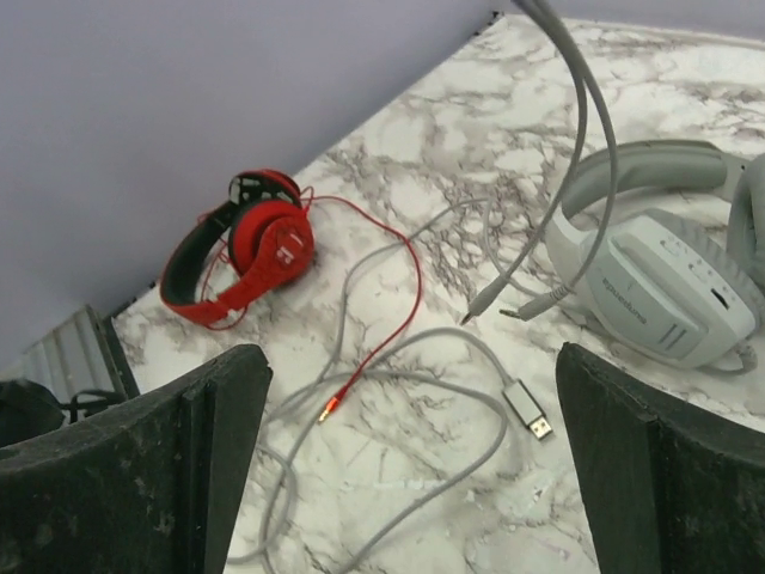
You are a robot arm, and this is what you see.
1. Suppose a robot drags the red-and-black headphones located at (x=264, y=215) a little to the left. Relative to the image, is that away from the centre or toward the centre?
away from the centre
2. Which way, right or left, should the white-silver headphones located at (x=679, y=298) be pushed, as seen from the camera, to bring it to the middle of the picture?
left
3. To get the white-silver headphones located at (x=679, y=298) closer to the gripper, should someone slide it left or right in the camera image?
left
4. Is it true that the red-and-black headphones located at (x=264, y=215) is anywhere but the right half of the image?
yes
